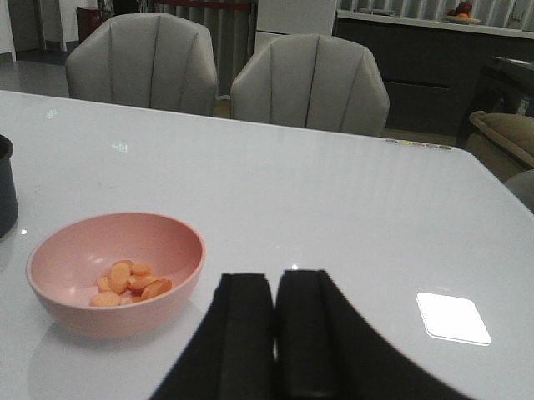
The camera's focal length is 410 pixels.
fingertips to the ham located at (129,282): 11.0 in
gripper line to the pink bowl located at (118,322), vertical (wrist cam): Down by 4.5 in
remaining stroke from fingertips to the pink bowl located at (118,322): 5.4 in
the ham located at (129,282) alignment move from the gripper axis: Left by 4.8 in and down by 5.2 in
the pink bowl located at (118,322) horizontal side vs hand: Left
